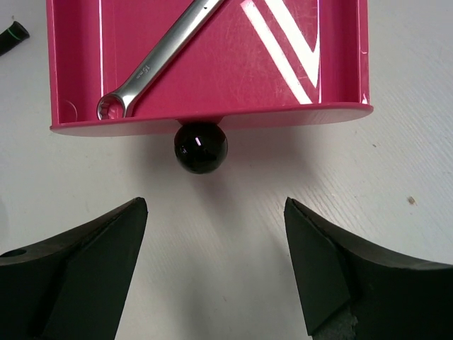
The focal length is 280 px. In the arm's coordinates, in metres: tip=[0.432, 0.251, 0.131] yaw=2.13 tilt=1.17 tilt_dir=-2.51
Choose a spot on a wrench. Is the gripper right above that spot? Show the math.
Wrench: at (185, 27)
Where the gripper would land: (240, 225)
Offset right in the picture ≈ -0.017 m
Offset up in the picture ≈ 0.104 m
Picture right, in the arm's axes = (cos(yaw), sin(yaw)) = (cos(2.13), sin(2.13)) = (-0.531, 0.848)
Picture up, in the arm's axes = (-sin(yaw), cos(yaw)) = (-0.848, -0.531)
Move = offset right × picture right + offset up × picture up = -0.017 × (-0.531, 0.848) + 0.104 × (-0.848, -0.531) = (-0.079, -0.070) m
Goal = tip + move = (0.432, 0.251) + (-0.079, -0.070) = (0.353, 0.181) m
Distance to move = √((-0.079)² + (-0.070)²) = 0.106 m
Lined up (within 0.02 m)? 0.106 ≥ 0.02, so no
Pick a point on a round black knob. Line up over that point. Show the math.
Round black knob: at (200, 142)
Where the gripper would land: (240, 225)
Offset right in the picture ≈ -0.006 m
Offset up in the picture ≈ 0.031 m
Picture right, in the arm's axes = (cos(yaw), sin(yaw)) = (cos(2.13), sin(2.13)) = (-0.531, 0.848)
Picture up, in the arm's axes = (-sin(yaw), cos(yaw)) = (-0.848, -0.531)
Move = offset right × picture right + offset up × picture up = -0.006 × (-0.531, 0.848) + 0.031 × (-0.848, -0.531) = (-0.023, -0.022) m
Goal = tip + move = (0.432, 0.251) + (-0.023, -0.022) = (0.409, 0.229) m
Distance to move = √((-0.023)² + (-0.022)²) = 0.032 m
Already lined up (within 0.02 m)? 0.032 ≥ 0.02, so no
